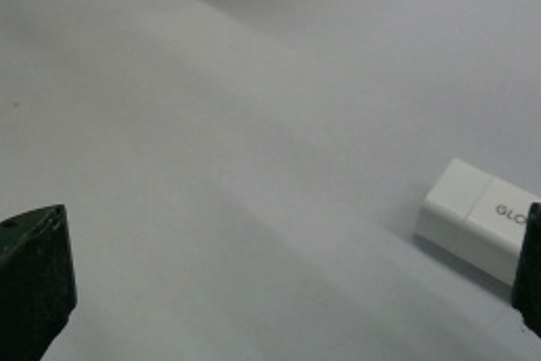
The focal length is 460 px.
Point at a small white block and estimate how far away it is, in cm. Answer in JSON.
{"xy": [477, 218], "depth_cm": 11.8}
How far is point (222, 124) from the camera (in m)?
0.172
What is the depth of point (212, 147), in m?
0.168
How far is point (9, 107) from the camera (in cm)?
19.5
